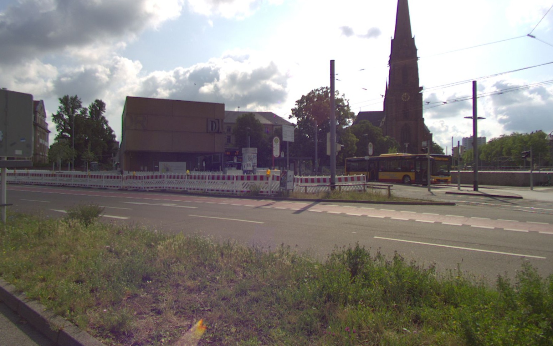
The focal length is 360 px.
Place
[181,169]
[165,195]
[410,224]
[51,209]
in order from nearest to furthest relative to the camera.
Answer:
[410,224]
[51,209]
[165,195]
[181,169]

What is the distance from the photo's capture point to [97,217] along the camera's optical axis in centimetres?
881

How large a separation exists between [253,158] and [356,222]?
52.2 feet

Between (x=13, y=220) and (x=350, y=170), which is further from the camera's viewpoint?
(x=350, y=170)

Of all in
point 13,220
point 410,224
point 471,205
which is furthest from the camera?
point 471,205

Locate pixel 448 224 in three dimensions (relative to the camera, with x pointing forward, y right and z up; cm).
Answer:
(1017, 467, -134)

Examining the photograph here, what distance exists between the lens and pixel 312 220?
10515 mm

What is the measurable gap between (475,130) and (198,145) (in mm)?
22257

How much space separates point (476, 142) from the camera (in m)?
24.4

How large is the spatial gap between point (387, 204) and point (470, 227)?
5.50 meters

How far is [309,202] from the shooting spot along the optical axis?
15.6m

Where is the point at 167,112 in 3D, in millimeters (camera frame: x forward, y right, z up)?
(31849, -10065, 5416)

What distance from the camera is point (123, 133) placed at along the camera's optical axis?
34134 millimetres

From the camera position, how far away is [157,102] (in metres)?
31.5

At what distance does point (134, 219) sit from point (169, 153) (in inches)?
876

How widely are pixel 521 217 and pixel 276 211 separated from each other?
7696mm

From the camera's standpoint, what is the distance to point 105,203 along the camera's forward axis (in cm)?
1560

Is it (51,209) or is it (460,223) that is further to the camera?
(51,209)

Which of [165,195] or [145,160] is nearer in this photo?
[165,195]

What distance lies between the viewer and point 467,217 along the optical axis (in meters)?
11.5

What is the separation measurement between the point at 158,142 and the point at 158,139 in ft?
1.00

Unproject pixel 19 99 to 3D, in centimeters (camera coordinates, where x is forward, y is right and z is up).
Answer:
(854, -653, 181)

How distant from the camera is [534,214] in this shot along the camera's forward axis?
12685 mm
